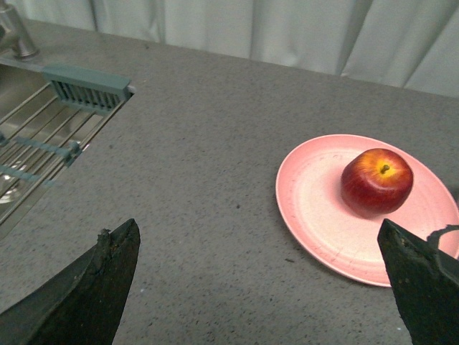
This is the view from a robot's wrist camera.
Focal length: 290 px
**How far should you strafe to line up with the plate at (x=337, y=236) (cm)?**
It's 12.3 cm to the right.

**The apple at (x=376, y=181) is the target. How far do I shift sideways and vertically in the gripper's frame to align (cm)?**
It's 15.8 cm to the right and 9.9 cm down.

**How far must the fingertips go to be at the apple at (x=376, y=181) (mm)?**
About 272 mm.

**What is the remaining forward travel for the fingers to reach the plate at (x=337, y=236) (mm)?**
188 mm from the fingertips.

